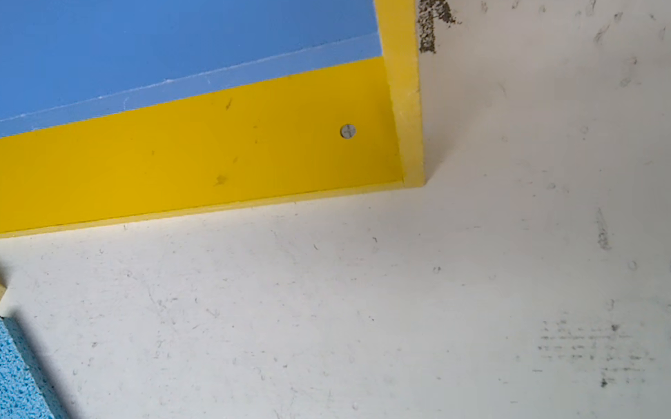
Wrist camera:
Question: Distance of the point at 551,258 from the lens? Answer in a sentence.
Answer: I'd estimate 26.7 cm.

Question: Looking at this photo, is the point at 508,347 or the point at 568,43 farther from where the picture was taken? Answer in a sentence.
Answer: It's the point at 568,43.

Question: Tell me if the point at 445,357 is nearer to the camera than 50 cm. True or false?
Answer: True.

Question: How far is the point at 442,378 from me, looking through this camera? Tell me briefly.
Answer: About 26.0 cm.

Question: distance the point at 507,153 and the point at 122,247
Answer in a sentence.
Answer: The distance is about 26.1 cm.

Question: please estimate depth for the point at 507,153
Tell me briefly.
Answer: 28.7 cm, roughly.

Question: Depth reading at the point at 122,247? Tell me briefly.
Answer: Close to 32.0 cm.

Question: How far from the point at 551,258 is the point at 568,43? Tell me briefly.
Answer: Straight line: 12.4 cm.

